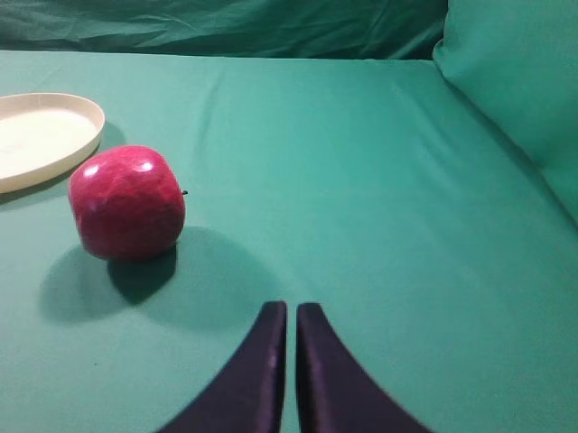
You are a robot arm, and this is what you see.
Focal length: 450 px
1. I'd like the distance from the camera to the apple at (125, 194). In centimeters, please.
28.7
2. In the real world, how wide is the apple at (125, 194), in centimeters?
7.0
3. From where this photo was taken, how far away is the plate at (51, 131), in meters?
0.481
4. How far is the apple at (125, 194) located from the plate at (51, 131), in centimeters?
25.5
